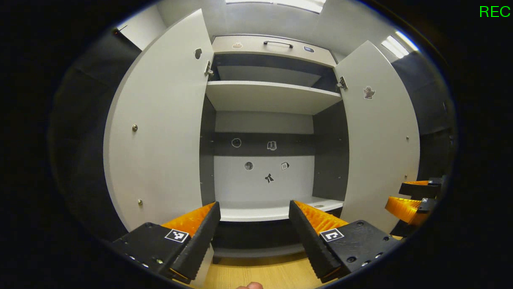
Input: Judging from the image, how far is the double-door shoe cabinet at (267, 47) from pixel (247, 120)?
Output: My estimate is 14.8 inches.
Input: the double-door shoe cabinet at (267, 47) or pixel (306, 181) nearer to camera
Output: The closer one is the double-door shoe cabinet at (267, 47).
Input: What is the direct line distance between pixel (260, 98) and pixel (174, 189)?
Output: Around 15.8 inches, point to point.
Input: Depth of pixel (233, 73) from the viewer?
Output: Pixel (233, 73) sits about 19.0 inches away.
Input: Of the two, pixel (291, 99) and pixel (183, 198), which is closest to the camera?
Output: Should be pixel (183, 198).
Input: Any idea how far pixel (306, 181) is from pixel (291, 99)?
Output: 17.7 inches or so.
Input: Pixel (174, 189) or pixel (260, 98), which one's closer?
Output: Pixel (174, 189) is in front.
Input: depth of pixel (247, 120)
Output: The depth is 24.1 inches.
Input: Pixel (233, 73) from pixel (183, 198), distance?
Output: Roughly 20.9 inches.
